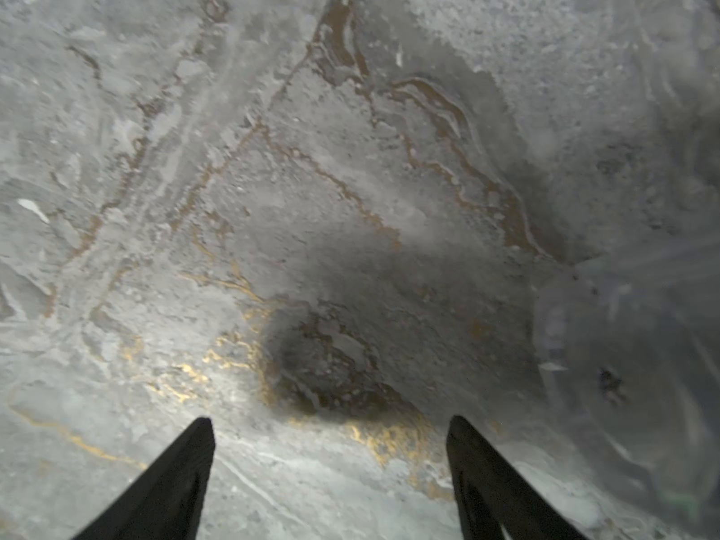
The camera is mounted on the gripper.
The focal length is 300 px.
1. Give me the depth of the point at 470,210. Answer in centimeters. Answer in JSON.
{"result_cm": 12.7}
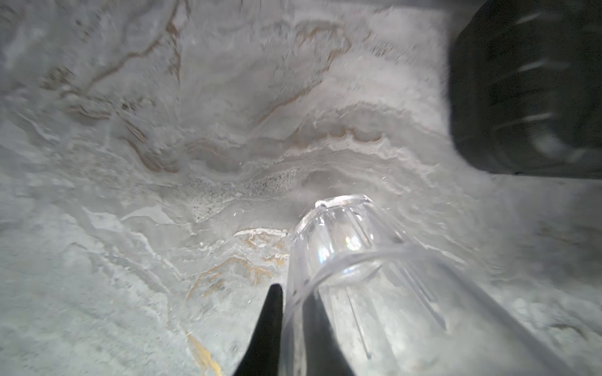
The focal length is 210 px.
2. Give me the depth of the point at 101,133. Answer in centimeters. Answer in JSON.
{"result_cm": 16.4}
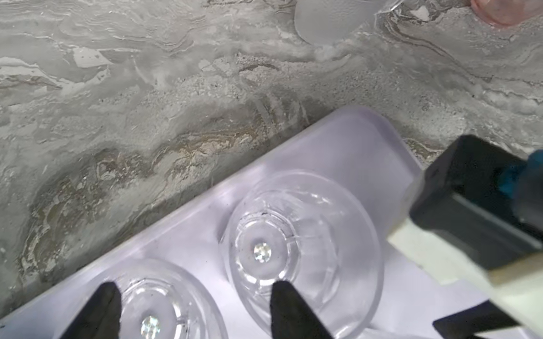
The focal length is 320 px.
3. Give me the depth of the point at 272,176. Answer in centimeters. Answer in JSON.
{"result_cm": 28.0}
